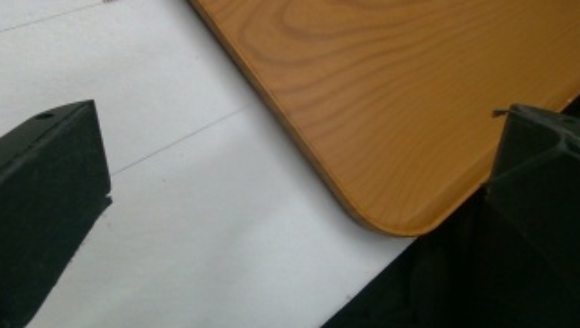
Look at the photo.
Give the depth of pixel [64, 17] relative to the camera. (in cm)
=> Estimated at 19.5 cm.
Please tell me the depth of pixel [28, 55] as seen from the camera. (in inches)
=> About 7.1 in from the camera.
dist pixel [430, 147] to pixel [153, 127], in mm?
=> Best guess: 155 mm.
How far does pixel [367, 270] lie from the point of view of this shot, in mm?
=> Roughly 192 mm from the viewpoint.
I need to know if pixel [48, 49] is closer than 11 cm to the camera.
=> Nope.
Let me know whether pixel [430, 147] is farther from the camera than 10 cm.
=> Yep.
